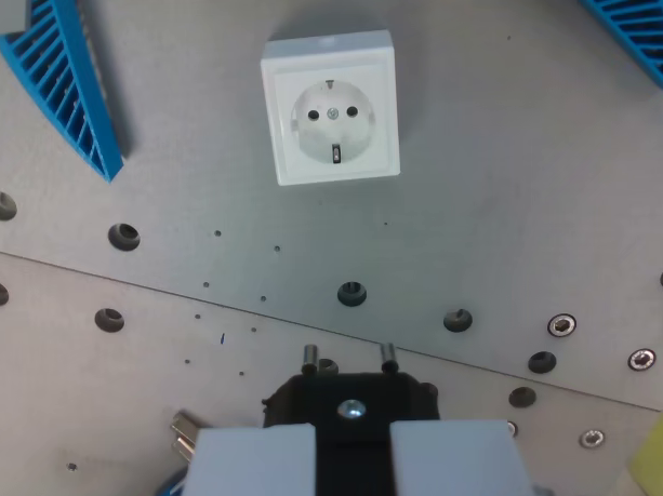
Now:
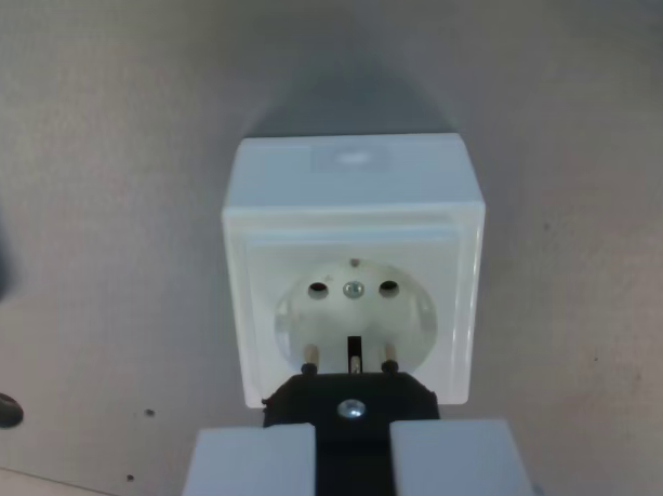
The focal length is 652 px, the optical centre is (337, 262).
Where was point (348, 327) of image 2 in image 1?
[332, 138]
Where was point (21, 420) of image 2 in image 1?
[137, 245]
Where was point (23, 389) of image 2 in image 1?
[139, 220]
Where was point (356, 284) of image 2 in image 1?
[334, 110]
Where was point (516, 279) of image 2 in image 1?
[433, 121]
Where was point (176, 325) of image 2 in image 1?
[232, 168]
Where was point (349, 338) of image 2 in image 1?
[333, 145]
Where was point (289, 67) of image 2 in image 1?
out of view
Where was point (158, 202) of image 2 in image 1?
[220, 85]
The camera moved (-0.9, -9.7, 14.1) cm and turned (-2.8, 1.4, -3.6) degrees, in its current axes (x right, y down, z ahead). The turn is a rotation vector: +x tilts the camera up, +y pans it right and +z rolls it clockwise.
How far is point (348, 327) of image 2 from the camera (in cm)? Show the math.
Same point in image 1: (332, 138)
Lens distortion: small
With the camera's turn undone = (332, 138) rotated by (2.8, -1.4, 3.6) degrees = (325, 104)
Shift in y = 104 - 327 = -223 px
Pixels from centre = 104 - 262 = -158 px
Depth = (focal length * move down - pixels from centre * move ahead) / shift = (652 * (-9.7) - (-158) * 14.1) / (-223) = (-6324.4 - (-2227.8)) / (-223) = -4096.6 / (-223) = 18.4 cm
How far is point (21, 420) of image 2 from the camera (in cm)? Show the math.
Same point in image 1: (137, 245)
Lens distortion: small
With the camera's turn undone = (137, 245) rotated by (2.8, -1.4, 3.6) degrees = (121, 200)
Shift in y = 200 - 420 = -220 px
Pixels from centre = 200 - 262 = -62 px
Depth = (focal length * move down - pixels from centre * move ahead) / shift = (652 * (-9.7) - (-62) * 14.1) / (-220) = (-6324.4 - (-874.2)) / (-220) = -5450.2 / (-220) = 24.8 cm
